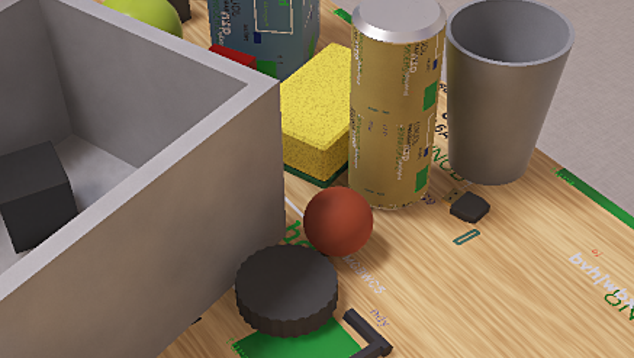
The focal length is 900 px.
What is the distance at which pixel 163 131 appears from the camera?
0.57 m

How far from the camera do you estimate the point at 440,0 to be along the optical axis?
2.07 meters

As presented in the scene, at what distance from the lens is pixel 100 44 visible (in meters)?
0.56

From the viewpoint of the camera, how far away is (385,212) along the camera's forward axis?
587 mm

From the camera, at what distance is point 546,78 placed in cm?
54.2

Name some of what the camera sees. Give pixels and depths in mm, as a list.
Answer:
- block (31,194): 534 mm
- plug (466,206): 580 mm

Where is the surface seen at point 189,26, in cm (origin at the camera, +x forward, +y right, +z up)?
(75.5, -10.7, 12.8)

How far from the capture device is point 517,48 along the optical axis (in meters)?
0.60

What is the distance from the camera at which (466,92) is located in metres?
0.56

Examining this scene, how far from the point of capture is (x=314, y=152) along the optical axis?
586mm

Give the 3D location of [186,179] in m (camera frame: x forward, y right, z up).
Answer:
(0.455, -0.067, 0.000)
